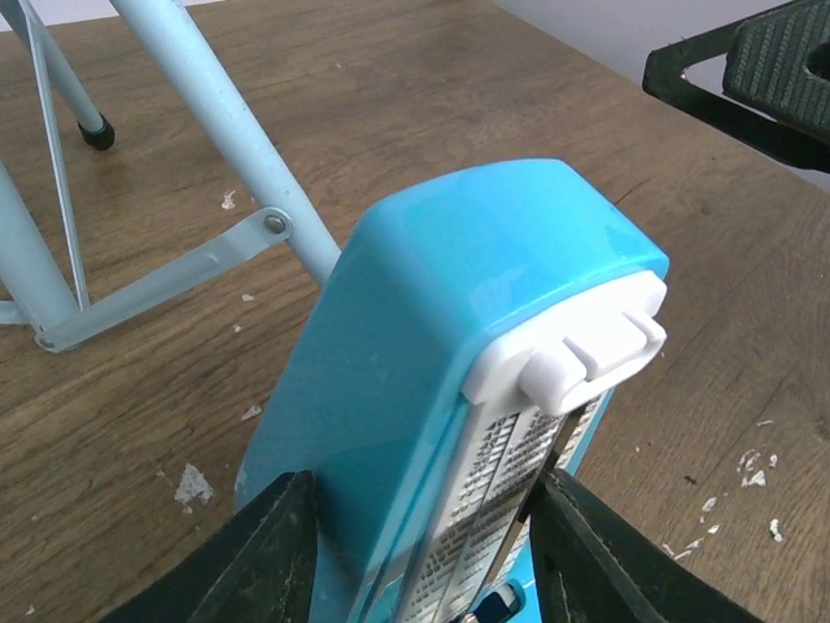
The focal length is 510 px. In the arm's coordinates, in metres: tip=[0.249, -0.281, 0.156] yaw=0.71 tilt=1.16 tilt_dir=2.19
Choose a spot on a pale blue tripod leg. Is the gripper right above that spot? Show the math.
Pale blue tripod leg: pixel (162, 25)
Spot straight below the gripper: (423, 501)
Error right in the picture ≈ -0.067 m
Error up in the picture ≈ 0.088 m
Picture right, in the arm's axes = (cos(yaw), sin(yaw)) = (cos(0.71), sin(0.71)) = (0.758, 0.652)
Picture up, in the arm's axes = (-sin(yaw), cos(yaw)) = (-0.652, 0.758)
Move = error right * picture right + error up * picture up = -0.067 * (0.758, 0.652) + 0.088 * (-0.652, 0.758) = (-0.108, 0.023) m
New position = tip + move = (0.249, -0.281) + (-0.108, 0.023) = (0.141, -0.258) m
Length of the move = sqrt((-0.108)^2 + 0.023^2) = 0.110 m
Lined up (within 0.02 m)? 0.110 >= 0.02, so no
